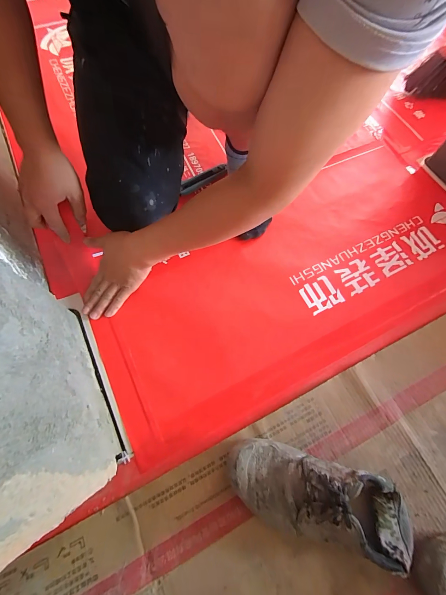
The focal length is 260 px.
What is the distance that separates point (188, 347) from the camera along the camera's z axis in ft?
1.52

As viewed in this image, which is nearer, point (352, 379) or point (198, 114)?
point (198, 114)

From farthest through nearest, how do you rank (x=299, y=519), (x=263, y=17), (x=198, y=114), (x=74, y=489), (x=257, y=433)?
(x=257, y=433)
(x=299, y=519)
(x=198, y=114)
(x=74, y=489)
(x=263, y=17)

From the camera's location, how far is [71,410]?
31.3 cm

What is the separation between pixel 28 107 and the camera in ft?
1.17

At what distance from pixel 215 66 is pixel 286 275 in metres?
0.39

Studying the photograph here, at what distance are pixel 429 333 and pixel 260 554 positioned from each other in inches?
18.15

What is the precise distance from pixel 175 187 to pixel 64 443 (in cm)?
41.2

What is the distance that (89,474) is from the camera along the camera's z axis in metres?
0.29

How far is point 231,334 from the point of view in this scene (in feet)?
1.58

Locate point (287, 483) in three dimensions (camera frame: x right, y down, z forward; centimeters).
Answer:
(8.5, 24.5, 34.7)

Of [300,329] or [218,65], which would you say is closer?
[218,65]

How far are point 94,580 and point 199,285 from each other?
0.44 m

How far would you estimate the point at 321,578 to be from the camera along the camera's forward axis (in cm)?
35.6

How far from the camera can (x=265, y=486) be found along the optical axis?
1.151 feet

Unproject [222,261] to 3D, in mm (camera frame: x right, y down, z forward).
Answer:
(0, -74, 537)

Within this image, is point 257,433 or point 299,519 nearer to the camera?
point 299,519

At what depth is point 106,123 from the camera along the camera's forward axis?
0.39 meters

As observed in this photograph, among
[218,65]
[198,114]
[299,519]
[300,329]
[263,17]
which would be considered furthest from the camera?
[300,329]

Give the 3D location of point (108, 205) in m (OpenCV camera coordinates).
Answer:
(-0.199, -0.160, 0.457)

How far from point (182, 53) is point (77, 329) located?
42.2cm

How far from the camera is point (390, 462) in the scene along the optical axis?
1.346ft

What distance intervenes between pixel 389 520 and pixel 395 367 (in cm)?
22.6
